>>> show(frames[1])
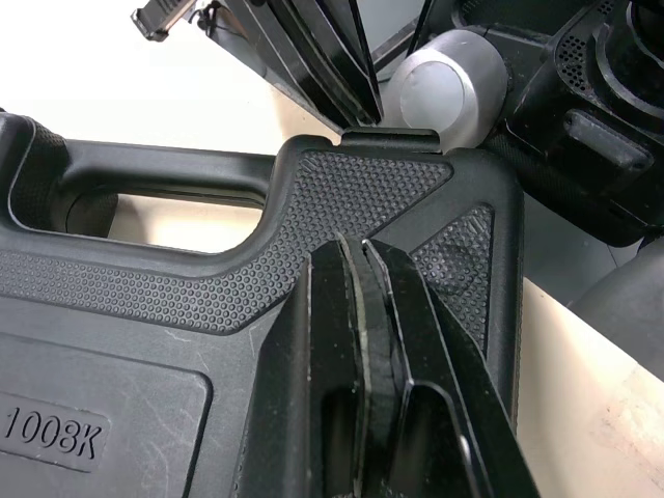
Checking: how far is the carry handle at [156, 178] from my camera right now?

5.9 inches.

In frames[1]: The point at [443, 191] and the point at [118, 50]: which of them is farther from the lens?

The point at [118, 50].

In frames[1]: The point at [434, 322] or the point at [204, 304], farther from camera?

The point at [204, 304].

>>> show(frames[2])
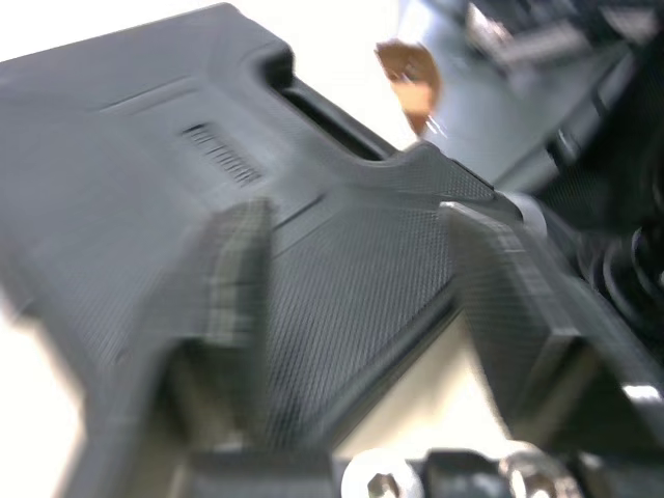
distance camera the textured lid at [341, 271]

6.3 inches.

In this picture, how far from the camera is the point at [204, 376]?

2.5 inches.

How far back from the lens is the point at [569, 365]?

2.4 inches.

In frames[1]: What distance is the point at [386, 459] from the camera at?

2.3 inches.

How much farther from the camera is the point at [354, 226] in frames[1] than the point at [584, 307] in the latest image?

2.1 inches.

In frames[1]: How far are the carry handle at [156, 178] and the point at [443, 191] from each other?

4.0 inches.

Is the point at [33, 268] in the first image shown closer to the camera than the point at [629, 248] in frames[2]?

Yes.

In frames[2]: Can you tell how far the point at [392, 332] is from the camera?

5.8 inches.

